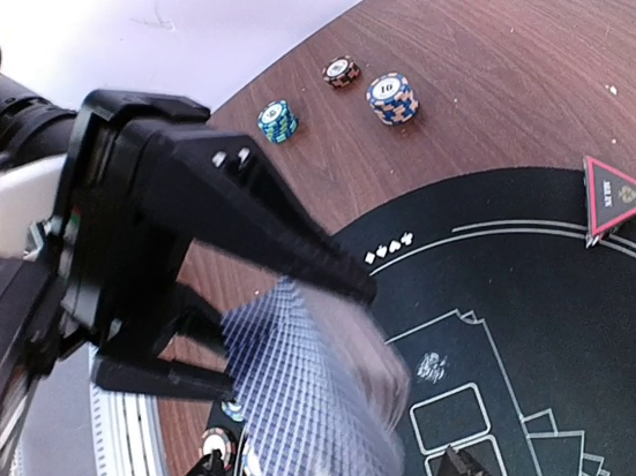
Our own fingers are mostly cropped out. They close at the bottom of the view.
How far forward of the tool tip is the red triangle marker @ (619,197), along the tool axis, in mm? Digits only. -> 143
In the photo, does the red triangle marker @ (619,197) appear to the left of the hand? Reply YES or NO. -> NO
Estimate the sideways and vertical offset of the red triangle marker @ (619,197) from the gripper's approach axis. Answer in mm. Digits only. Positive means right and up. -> (187, 44)
